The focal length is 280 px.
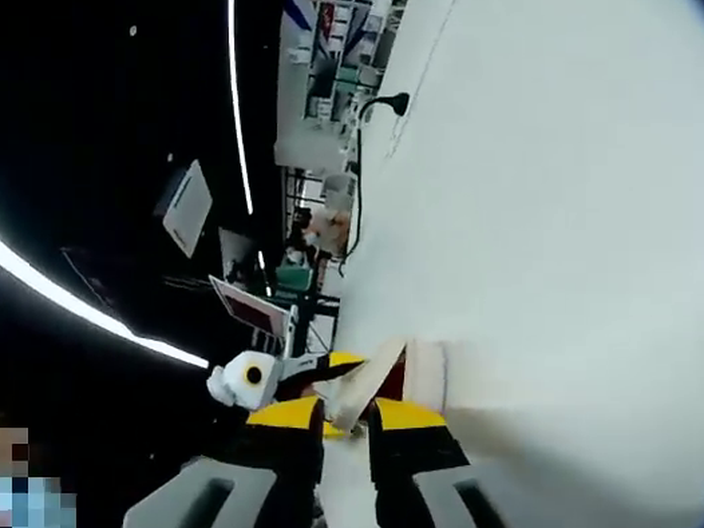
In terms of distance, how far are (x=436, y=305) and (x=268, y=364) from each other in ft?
0.828

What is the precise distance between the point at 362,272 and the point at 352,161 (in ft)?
10.311

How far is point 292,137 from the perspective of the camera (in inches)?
215.00

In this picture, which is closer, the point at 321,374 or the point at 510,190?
the point at 510,190

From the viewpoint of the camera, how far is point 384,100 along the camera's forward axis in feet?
1.164

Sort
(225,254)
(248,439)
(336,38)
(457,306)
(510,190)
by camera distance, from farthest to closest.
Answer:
(336,38), (225,254), (457,306), (510,190), (248,439)

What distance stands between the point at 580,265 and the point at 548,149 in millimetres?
48

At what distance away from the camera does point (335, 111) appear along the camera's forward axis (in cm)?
497.1

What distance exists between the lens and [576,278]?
6.5 centimetres

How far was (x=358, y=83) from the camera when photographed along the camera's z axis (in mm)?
3185

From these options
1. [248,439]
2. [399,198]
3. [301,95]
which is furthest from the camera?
[301,95]

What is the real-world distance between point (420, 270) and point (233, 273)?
203.0 cm

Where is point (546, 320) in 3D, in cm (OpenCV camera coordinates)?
(6.3, 1.8, 7.4)

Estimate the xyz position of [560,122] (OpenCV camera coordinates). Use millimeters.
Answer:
(78, -54, 74)

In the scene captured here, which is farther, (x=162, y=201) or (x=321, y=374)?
(x=162, y=201)

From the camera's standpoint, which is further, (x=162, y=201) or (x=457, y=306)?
(x=162, y=201)

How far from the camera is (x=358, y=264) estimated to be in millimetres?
575

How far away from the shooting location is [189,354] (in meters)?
3.495

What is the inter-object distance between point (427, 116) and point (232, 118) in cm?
444.0

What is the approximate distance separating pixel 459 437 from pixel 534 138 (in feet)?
0.436

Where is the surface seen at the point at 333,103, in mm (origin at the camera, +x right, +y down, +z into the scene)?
(-337, -3115, 4828)

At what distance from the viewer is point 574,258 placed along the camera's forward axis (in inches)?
2.62

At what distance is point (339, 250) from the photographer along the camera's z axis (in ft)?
8.179
